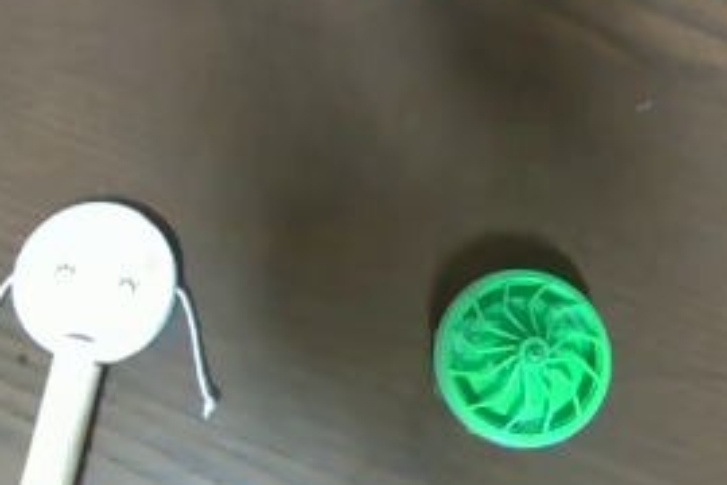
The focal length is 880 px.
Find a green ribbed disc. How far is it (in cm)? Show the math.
Pixel: (521, 354)
Opposite edges: (432, 358), (612, 358)
Apparent span = 612 − 432 = 180 px
Actual span ≈ 5.2 cm
Depth = focal length × actual span / apparent span = 880 × 5.2 / 180 = 25.4 cm
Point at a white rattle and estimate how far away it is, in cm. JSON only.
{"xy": [90, 330], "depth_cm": 26.8}
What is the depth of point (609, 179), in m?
0.292
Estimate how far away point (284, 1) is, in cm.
30.3
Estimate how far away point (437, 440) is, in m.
0.273
